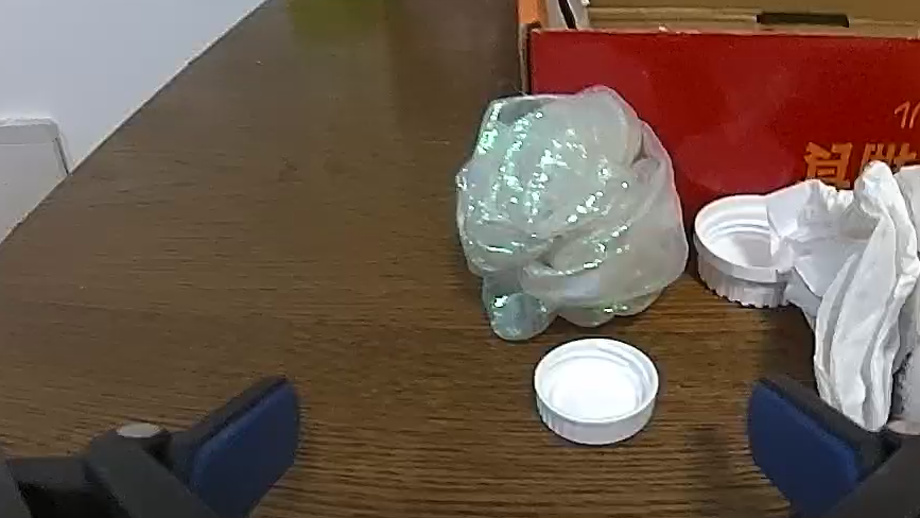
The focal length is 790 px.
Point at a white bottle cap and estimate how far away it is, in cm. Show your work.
Position in the image: (596, 391)
Edges: (535, 392), (658, 392)
Span in pixels = 658 − 535 = 123 px
Physical span ≈ 3.0 cm
Depth = focal length × physical span ÷ span in pixels = 790 × 3.0 ÷ 123 = 19.3 cm
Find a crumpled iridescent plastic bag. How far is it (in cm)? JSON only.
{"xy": [570, 213], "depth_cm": 19.6}
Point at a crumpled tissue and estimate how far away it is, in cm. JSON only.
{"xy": [872, 266], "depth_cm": 16.9}
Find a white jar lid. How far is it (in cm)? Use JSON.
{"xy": [740, 251], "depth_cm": 22.8}
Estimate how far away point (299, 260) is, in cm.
26.1
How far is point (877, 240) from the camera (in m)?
0.169
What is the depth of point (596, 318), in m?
0.213
